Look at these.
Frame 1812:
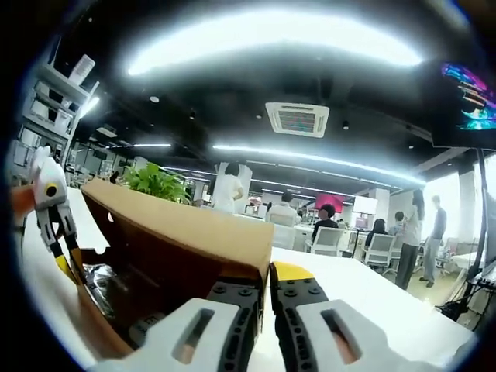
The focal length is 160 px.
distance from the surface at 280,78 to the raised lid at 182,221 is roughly 2.31 m
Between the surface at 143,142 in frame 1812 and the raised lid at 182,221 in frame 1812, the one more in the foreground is the raised lid at 182,221 in frame 1812.
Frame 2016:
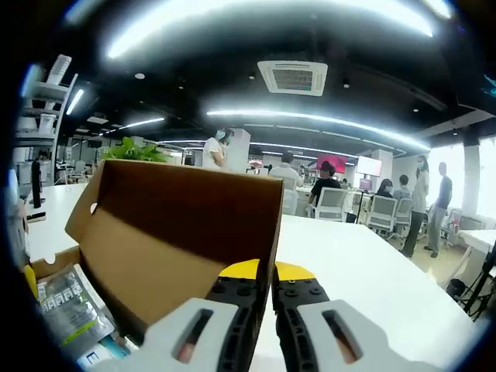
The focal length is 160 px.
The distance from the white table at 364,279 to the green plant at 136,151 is 0.89 m.
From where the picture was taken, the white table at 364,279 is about 0.32 m away.
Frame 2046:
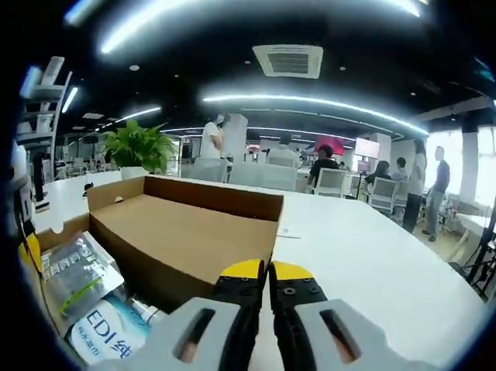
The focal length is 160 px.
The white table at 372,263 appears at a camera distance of 0.27 m.
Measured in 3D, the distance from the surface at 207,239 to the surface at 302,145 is 4.70 m.
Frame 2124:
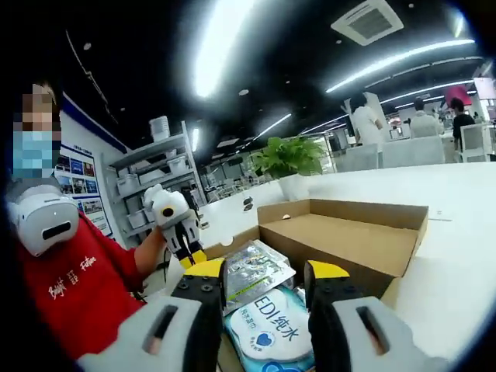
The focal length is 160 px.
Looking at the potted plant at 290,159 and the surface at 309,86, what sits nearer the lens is the potted plant at 290,159.
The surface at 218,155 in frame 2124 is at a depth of 5.32 m.
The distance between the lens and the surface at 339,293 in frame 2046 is 0.19 m.
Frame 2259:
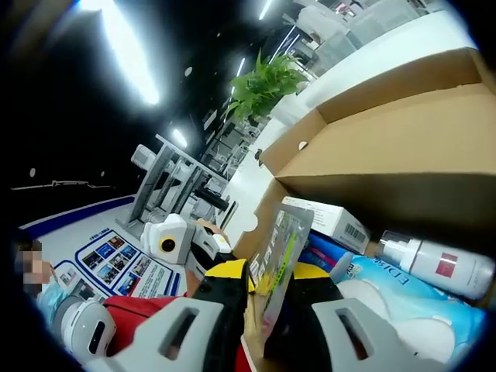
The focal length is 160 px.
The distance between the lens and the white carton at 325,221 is 0.13 m.
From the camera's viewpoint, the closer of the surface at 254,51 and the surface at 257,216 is the surface at 257,216.
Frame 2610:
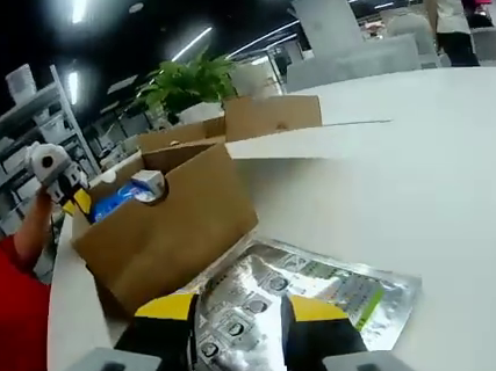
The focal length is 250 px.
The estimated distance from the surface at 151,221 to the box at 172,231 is 0.02 m.
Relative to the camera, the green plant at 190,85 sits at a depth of 0.80 m.
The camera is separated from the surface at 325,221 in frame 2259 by 0.13 m.
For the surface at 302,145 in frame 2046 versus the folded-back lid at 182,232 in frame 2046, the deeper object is the surface at 302,145 in frame 2046.
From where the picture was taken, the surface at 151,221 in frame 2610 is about 0.17 m away.
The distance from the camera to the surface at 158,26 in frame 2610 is 3.27 m.
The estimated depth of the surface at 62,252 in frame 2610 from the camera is 0.40 m.
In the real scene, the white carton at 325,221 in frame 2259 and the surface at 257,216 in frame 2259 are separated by 0.11 m, point to point.
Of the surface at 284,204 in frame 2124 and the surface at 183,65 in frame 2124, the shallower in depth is the surface at 284,204 in frame 2124.
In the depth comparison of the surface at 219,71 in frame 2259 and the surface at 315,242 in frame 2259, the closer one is the surface at 315,242 in frame 2259.
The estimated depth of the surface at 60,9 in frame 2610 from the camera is 1.58 m.
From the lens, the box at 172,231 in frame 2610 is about 0.18 m away.
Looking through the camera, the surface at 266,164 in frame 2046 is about 1.08 m away.
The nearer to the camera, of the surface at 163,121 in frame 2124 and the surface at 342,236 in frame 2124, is the surface at 342,236 in frame 2124.
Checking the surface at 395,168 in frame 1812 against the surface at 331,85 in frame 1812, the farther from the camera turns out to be the surface at 395,168 in frame 1812.
